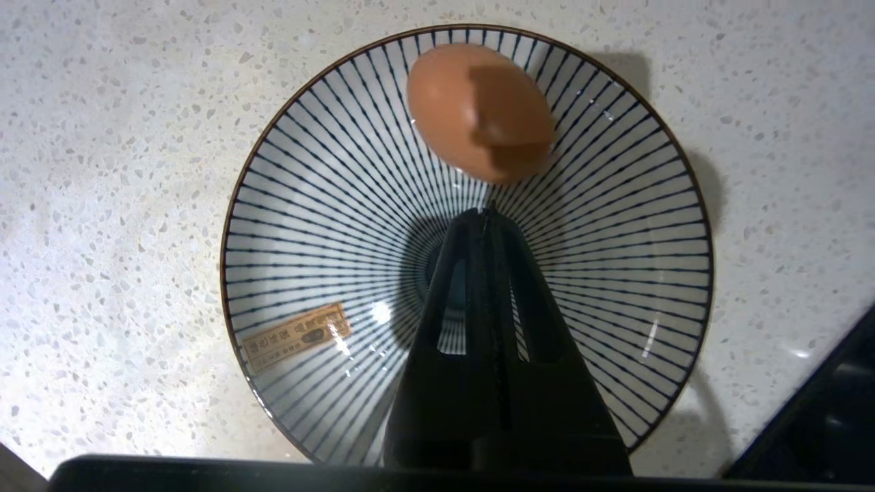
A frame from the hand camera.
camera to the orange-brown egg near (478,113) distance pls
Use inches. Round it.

Approximately 6 in.

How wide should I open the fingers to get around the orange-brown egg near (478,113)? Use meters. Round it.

I'd say 0.04 m.

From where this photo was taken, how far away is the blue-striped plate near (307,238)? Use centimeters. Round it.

It's about 18 cm away.

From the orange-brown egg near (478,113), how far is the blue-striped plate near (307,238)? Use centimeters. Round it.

I'd say 8 cm.

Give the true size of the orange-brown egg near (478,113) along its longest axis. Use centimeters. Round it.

6 cm, roughly.

